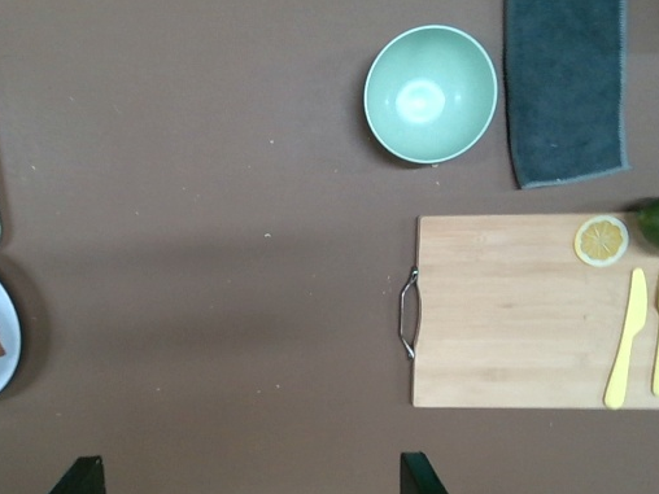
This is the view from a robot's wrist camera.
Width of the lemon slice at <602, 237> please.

5.9 cm.

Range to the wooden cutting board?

59.4 cm.

